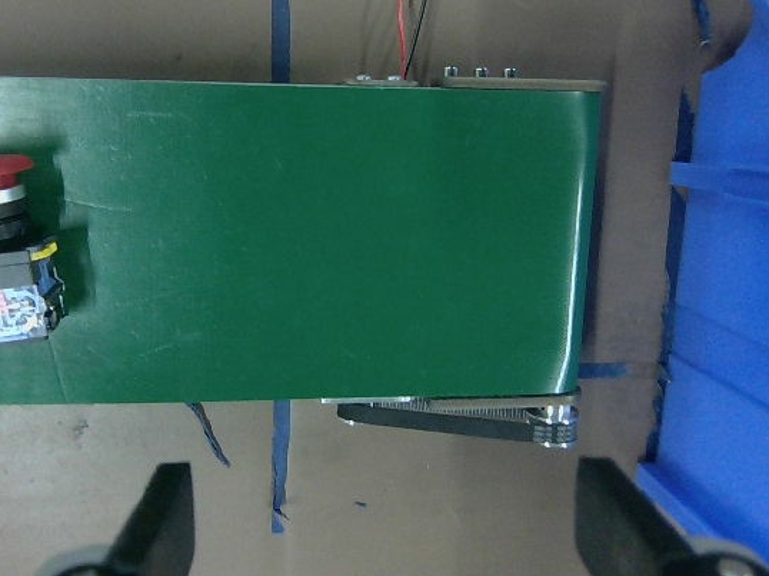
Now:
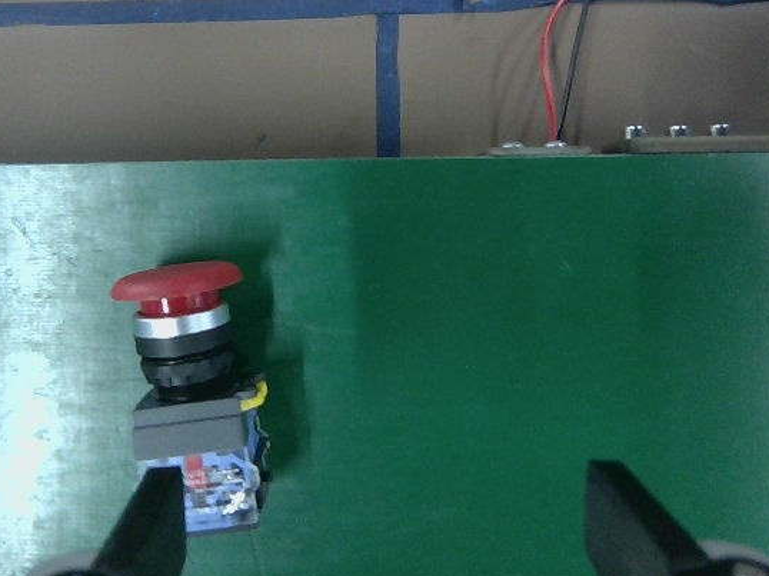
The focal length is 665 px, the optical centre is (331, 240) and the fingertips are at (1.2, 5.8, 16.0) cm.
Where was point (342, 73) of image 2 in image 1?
[244, 6]
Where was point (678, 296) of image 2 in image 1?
[455, 202]
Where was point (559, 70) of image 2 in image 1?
[413, 13]
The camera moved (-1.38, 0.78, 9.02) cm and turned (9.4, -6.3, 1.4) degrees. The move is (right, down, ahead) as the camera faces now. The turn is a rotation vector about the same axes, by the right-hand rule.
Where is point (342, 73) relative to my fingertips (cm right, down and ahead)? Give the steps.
In image 1: (244, 6)
Lens distortion: small
Corrected for the turn = (244, 6) rotated by (-9.4, 6.3, -1.4) degrees = (316, 126)
Disparity in y = 126 − 73 = 53 px
Pixels from centre = 126 − 240 = -114 px
Depth = (focal length × move down − pixels from centre × move ahead) / disparity = (665 × 0.78 − (-114) × 9.02) / 53 = (518.7 − (-1028.28)) / 53 = 1546.98 / 53 = 29.2 cm
Right of the camera = (x − centre x) × depth / focal length = (342 − 331) × 29.2 / 665 = 0.5 cm
Down from the camera = (y − centre y) × depth / focal length = (73 − 240) × 29.2 / 665 = -7.3 cm
From the fingertips = (right, down, depth) − fingertips = (0.5, -7.3, 29.2) − (1.2, 5.8, 16.0) = (-0.7, -13.1, 13.2) cm
Between the fingers? no
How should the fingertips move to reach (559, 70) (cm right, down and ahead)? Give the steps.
In image 1: (413, 13)
Lens distortion: small
Corrected for the turn = (413, 13) rotated by (-9.4, 6.3, -1.4) degrees = (480, 124)
Disparity in x = 480 − 559 = -79 px
Pixels from centre = 480 − 331 = 149 px
Depth = (focal length × move right − pixels from centre × move ahead) / disparity = (665 × (-1.38) − 149 × 9.02) / (-79) = (-917.7 − 1343.98) / (-79) = -2261.68 / (-79) = 28.6 cm
Right of the camera = (x − centre x) × depth / focal length = (559 − 331) × 28.6 / 665 = 9.8 cm
Down from the camera = (y − centre y) × depth / focal length = (70 − 240) × 28.6 / 665 = -7.3 cm
From the fingertips = (right, down, depth) − fingertips = (9.8, -7.3, 28.6) − (1.2, 5.8, 16.0) = (8.6, -13.1, 12.6) cm
Between the fingers? no
